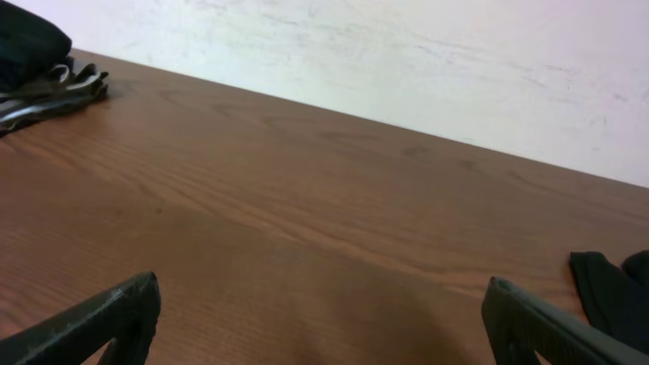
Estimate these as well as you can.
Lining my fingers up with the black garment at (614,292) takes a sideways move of 29.3 cm right.
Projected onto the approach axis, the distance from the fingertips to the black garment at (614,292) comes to 18.3 cm.
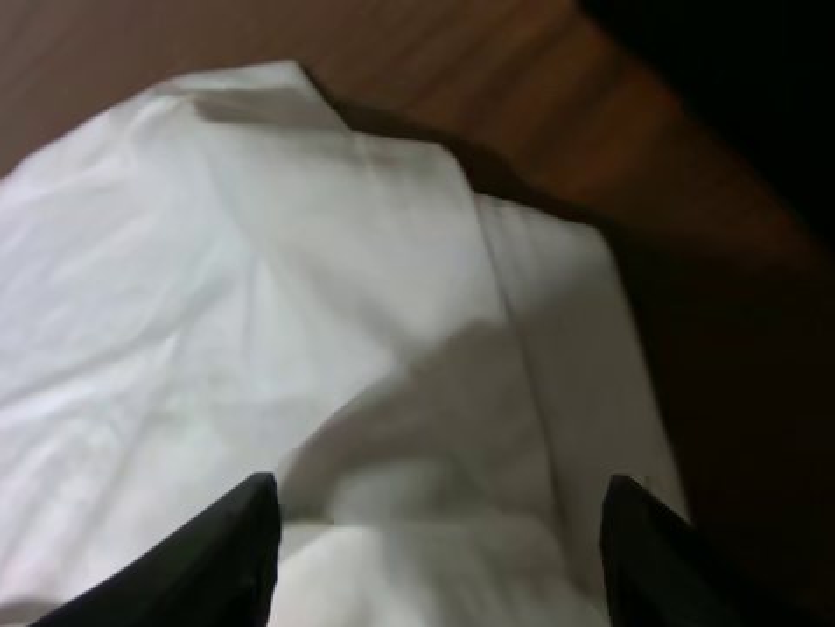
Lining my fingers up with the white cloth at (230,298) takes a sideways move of 6.6 cm left.
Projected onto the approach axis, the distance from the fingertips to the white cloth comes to 8.9 cm.
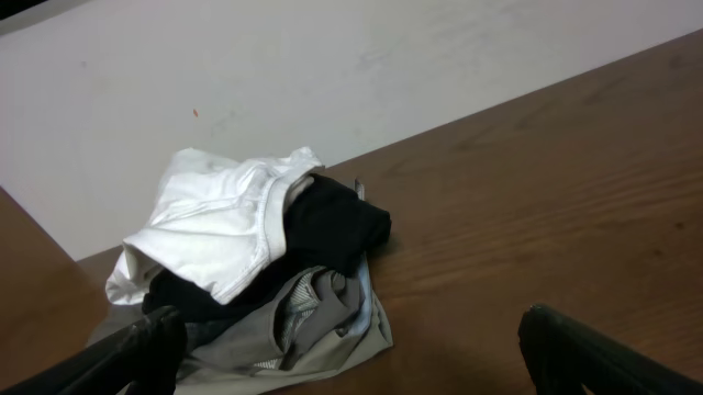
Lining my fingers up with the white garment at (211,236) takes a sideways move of 10.9 cm left.
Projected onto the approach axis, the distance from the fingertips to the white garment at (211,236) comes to 16.0 cm.
